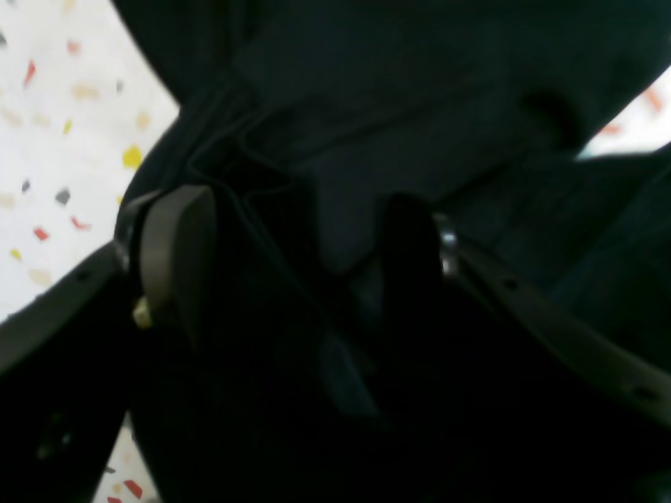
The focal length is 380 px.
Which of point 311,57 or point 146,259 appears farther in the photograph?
point 311,57

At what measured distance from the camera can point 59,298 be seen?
2.64 inches

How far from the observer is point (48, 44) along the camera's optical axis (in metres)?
0.170

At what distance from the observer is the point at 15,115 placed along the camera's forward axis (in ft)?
0.580

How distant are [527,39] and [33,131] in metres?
0.222

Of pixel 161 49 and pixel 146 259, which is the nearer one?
pixel 146 259

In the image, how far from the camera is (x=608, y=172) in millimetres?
149

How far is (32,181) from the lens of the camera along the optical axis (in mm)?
183

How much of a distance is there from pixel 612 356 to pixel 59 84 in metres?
0.230

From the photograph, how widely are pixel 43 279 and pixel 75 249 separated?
0.093ft

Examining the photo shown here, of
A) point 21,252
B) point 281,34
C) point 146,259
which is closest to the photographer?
point 146,259

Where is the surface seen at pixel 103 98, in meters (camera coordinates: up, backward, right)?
(0.074, -0.174, -0.112)

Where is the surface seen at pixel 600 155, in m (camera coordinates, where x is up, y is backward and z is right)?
(0.035, -0.152, 0.097)

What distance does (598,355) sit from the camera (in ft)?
0.205

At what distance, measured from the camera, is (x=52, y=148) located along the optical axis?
0.180m

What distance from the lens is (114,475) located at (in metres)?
0.219

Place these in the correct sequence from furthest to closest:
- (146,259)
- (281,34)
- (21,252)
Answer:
(21,252) > (281,34) > (146,259)

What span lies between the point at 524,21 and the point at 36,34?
0.696ft

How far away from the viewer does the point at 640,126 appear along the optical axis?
15.2cm

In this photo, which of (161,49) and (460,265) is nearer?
(460,265)

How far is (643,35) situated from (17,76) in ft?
0.885

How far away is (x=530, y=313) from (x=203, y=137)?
0.127 meters

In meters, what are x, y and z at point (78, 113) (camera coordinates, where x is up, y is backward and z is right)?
(0.068, -0.176, -0.126)
